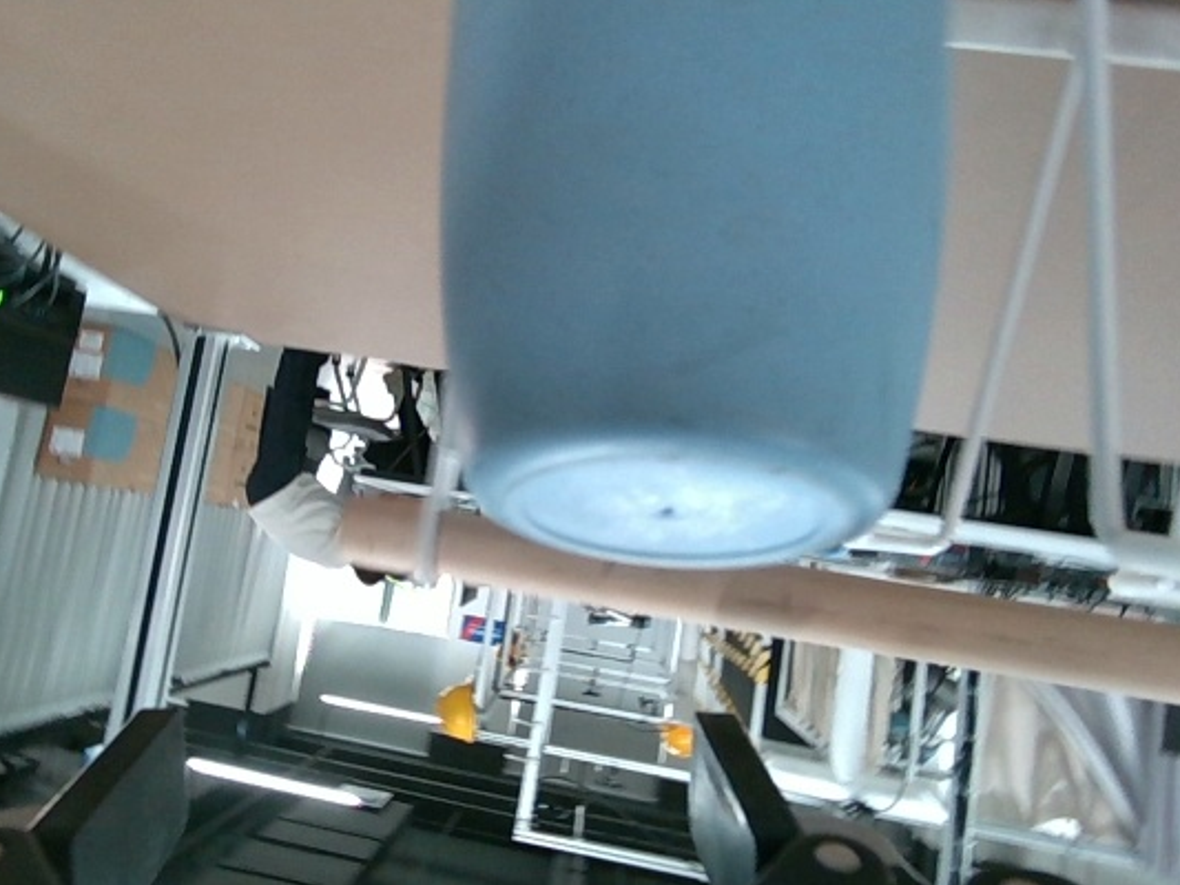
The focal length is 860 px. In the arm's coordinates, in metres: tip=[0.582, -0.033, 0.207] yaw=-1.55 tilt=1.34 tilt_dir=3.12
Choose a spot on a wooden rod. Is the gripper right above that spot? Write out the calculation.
Wooden rod: pixel (882, 618)
Going straight down, the gripper lands: above the picture
Error right in the picture ≈ 0.072 m
Error up in the picture ≈ 0.018 m, ignoring height (the point only appears below the landing spot because of the viewpoint)
Picture right, in the arm's axes = (cos(yaw), sin(yaw)) = (cos(-1.55), sin(-1.55)) = (0.021, -1.000)
Picture up, in the arm's axes = (-sin(yaw), cos(yaw)) = (1.000, 0.021)
Move = error right * picture right + error up * picture up = 0.072 * (0.021, -1.000) + 0.018 * (1.000, 0.021) = (0.020, -0.072) m
Target = tip + move = (0.582, -0.033) + (0.020, -0.072) = (0.602, -0.105) m
Length of the move = sqrt(0.020^2 + (-0.072)^2) = 0.075 m
Lined up (within 0.02 m)? 0.075 >= 0.02, so no
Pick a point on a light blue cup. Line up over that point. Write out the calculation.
Light blue cup: pixel (696, 231)
Going straight down, the gripper lands: above the picture
Error right in the picture ≈ 0.021 m
Error up in the picture ≈ 0.074 m, ignoring height (the point only appears below the landing spot because of the viewpoint)
Picture right, in the arm's axes = (cos(yaw), sin(yaw)) = (cos(-1.55), sin(-1.55)) = (0.021, -1.000)
Picture up, in the arm's axes = (-sin(yaw), cos(yaw)) = (1.000, 0.021)
Move = error right * picture right + error up * picture up = 0.021 * (0.021, -1.000) + 0.074 * (1.000, 0.021) = (0.074, -0.019) m
Target = tip + move = (0.582, -0.033) + (0.074, -0.019) = (0.656, -0.052) m
Length of the move = sqrt(0.074^2 + (-0.019)^2) = 0.076 m
Lined up already (within 0.02 m)? 0.076 >= 0.02, so no
